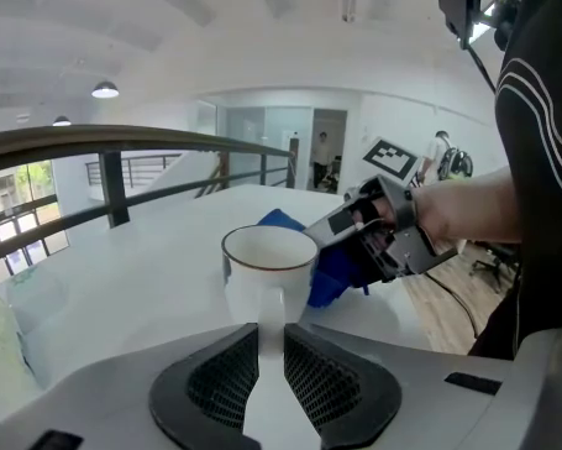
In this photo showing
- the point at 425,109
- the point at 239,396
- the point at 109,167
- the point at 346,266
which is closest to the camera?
the point at 239,396

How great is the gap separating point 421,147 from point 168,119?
517.8 centimetres

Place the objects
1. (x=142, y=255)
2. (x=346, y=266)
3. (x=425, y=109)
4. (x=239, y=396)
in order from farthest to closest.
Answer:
(x=425, y=109) → (x=142, y=255) → (x=346, y=266) → (x=239, y=396)

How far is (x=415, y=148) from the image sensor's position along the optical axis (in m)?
2.799

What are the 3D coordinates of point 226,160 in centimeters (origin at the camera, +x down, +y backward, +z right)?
(-138.0, -374.9, -113.2)

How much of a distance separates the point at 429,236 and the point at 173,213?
0.600 metres

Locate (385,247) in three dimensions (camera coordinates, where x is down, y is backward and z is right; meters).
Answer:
(0.025, -0.199, 0.120)

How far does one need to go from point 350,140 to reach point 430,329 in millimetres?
4186

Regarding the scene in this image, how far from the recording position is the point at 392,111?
2.754m

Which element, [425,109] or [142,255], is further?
[425,109]

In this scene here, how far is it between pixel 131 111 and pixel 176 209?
527.3 centimetres

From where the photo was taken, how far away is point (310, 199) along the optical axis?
2.958 feet

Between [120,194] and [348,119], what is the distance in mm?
5095

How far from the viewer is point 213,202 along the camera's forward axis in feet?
2.224

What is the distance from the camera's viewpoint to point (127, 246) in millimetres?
306

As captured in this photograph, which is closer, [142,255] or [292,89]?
[142,255]

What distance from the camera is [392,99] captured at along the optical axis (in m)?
2.694

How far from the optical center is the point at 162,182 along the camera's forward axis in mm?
2224

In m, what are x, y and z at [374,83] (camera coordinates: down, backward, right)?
(-2.396, -2.596, 1.606)

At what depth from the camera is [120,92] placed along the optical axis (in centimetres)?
327.1

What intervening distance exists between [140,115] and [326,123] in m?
4.652

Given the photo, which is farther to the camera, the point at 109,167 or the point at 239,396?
the point at 109,167

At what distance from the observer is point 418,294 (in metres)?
1.439
